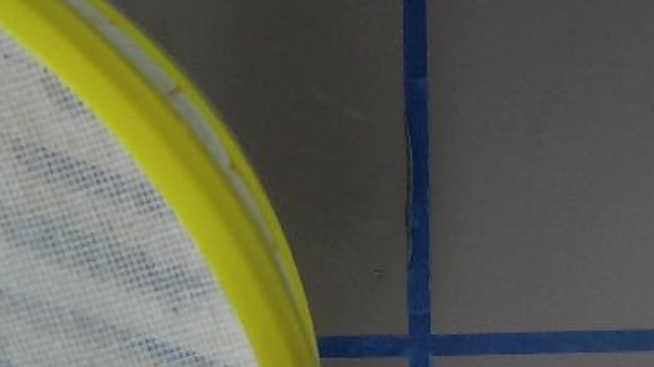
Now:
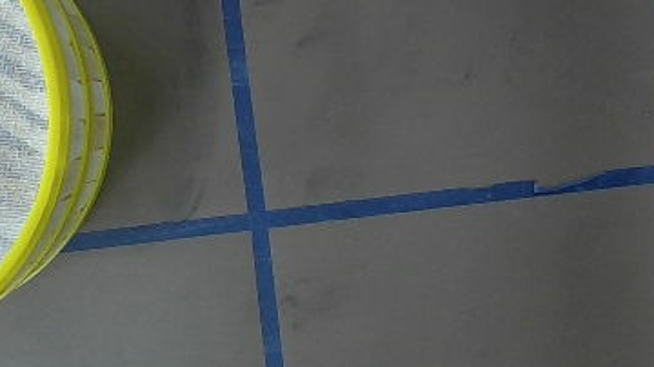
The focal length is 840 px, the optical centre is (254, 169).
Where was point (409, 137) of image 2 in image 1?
hidden
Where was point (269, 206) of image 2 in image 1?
out of view
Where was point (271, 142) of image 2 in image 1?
out of view
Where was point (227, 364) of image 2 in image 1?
out of view
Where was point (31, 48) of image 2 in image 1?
out of view
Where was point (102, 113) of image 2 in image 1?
out of view
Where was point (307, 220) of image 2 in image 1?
out of view
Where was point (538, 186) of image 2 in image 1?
hidden
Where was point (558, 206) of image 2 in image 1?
out of view
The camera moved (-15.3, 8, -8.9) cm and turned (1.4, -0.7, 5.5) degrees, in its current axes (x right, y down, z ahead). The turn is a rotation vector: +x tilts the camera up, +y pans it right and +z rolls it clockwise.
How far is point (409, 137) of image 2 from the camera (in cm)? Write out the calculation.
Same point in image 1: hidden, so can't triangulate
Estimated depth ~ 46.5 cm
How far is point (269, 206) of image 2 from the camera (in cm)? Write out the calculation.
Same point in image 1: out of view, so can't triangulate
Estimated depth ~ 46.9 cm
